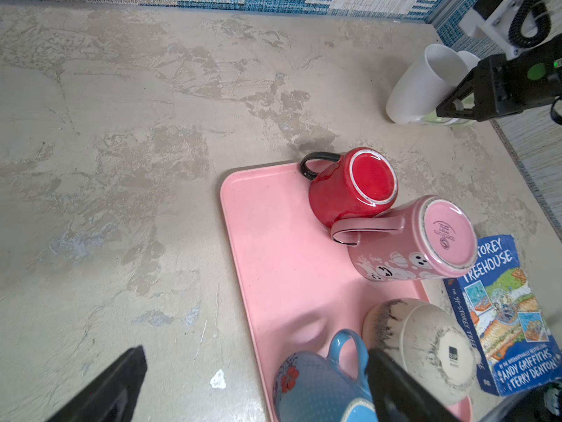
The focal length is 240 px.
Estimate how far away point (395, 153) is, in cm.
44.4
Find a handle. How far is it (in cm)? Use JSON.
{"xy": [333, 157], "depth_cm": 30.7}
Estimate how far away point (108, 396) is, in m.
0.070
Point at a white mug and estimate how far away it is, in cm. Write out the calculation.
Location: (436, 82)
Opposite edges: (406, 70), (441, 100)
Size in pixels = √((441 - 406)² + (100 - 70)²) = 46 px
True size ≈ 7.2 cm
Distance from the camera = focal length × true size / size in pixels = 240 × 7.2 / 46 = 37.6 cm
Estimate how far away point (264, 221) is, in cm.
32.9
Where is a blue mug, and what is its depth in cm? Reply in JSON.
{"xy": [317, 394], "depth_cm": 21.1}
